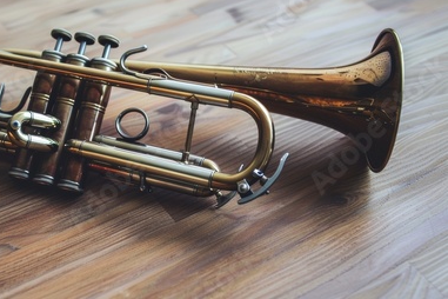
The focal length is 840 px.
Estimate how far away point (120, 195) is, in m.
0.815
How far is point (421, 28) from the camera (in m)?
0.958
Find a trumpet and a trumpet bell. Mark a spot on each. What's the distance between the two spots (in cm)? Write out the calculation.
Trumpet: pixel (140, 164), depth ≈ 77.3 cm
Trumpet bell: pixel (321, 92), depth ≈ 77.5 cm
Offset in the image plane ≈ 17.9 cm
Depth offset = 77.5 - 77.3 = 0.2 cm
Straight-line distance = √(offset in the image plane² + depth offset²) = √(17.9² + 0.2²) = 17.9 cm
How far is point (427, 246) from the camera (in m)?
0.759
